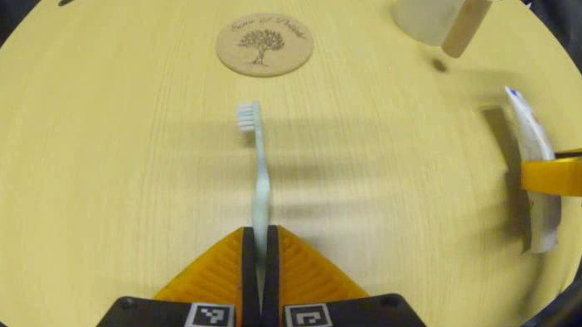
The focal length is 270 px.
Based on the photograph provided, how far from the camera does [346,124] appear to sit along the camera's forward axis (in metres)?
0.211

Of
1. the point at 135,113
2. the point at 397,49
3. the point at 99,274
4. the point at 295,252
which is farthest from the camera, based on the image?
the point at 397,49

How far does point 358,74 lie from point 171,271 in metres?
0.245

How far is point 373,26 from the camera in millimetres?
260

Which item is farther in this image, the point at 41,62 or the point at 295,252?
the point at 41,62

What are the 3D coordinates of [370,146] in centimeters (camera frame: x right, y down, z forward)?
(6.3, -1.4, 20.6)

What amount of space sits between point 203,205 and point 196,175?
0.086 feet

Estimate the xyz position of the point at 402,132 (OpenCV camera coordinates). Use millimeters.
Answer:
(96, -28, 213)

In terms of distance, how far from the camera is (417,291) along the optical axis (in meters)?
0.166

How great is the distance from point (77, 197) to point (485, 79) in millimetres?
450

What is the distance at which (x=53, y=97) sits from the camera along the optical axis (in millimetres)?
201

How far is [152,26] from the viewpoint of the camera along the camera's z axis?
24.3 cm

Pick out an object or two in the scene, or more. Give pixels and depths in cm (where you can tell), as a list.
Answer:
- tube (529, 131)
- wooden table (102, 151): 18.6 cm
- pale blue toothbrush (262, 190)
- round cork coaster (264, 44): 23.5 cm

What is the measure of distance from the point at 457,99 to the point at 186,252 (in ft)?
0.954

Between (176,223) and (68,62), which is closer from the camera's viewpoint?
(176,223)

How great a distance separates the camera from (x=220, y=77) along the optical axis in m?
0.220

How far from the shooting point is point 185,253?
0.167 meters

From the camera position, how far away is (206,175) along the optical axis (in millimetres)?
189
